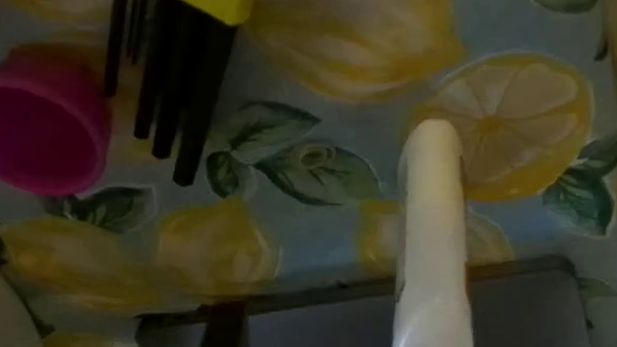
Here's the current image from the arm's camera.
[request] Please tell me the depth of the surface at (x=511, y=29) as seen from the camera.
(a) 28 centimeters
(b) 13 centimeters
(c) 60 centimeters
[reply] a
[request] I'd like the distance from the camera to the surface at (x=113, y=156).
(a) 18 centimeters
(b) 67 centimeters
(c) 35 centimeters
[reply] c
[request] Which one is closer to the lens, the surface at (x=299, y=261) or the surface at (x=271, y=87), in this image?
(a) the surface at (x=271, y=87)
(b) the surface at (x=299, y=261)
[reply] a
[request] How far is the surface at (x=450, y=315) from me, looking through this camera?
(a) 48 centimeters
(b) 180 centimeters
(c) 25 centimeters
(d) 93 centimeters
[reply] c
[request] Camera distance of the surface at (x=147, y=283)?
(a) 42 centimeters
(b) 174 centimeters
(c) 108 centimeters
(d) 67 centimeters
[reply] a
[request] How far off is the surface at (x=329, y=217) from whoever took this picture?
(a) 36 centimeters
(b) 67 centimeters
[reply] a
